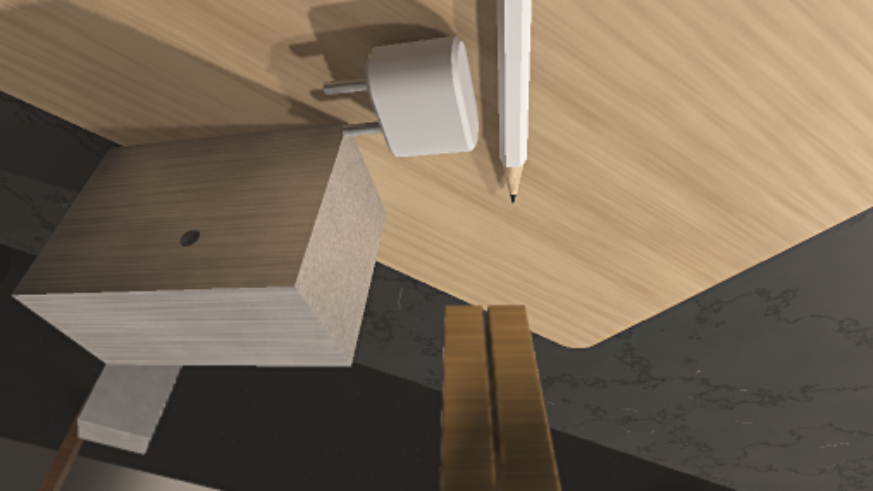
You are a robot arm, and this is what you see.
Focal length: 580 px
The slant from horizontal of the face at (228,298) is 0°.
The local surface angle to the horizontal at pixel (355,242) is 90°.
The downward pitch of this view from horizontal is 38°.
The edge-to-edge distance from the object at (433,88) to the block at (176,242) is 0.004 metres.
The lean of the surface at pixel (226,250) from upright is 0°.
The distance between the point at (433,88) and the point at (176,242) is 0.107 metres.
